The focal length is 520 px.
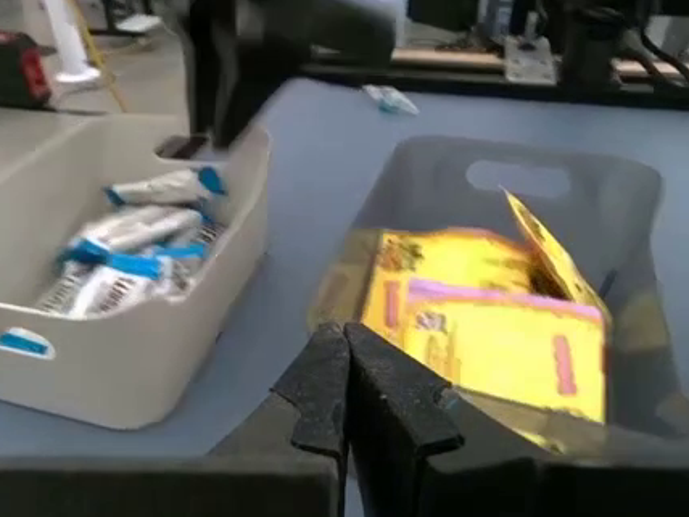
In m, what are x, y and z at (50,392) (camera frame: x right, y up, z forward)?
(-0.136, -0.062, 0.228)

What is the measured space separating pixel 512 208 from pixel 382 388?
22.1 cm

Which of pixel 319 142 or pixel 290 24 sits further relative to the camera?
pixel 319 142

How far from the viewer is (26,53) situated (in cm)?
271.3

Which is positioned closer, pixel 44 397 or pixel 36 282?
pixel 44 397

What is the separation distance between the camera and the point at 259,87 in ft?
0.974

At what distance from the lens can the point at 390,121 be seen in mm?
544

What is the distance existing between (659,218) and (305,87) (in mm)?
398

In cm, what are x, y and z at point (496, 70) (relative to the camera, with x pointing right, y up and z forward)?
(17.6, 22.1, 63.1)

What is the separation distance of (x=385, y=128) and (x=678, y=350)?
0.330m

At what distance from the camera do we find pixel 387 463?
75mm

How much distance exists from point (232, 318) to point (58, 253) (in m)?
0.130

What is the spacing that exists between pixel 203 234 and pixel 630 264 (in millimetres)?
250

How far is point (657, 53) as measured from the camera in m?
0.569

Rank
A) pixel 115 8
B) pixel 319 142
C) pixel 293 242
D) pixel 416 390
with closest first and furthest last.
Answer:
pixel 416 390
pixel 293 242
pixel 319 142
pixel 115 8

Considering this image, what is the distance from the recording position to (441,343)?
0.715 ft

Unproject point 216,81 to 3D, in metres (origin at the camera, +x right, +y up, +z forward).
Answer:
(-0.079, 0.109, 0.315)

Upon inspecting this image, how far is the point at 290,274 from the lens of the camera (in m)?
0.339

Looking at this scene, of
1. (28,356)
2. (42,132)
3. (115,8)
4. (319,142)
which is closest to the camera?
(28,356)

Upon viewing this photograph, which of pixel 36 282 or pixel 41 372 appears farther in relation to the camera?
pixel 36 282

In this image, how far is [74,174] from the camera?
337 millimetres

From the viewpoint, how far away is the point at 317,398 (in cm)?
7.2

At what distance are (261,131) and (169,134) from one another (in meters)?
0.072
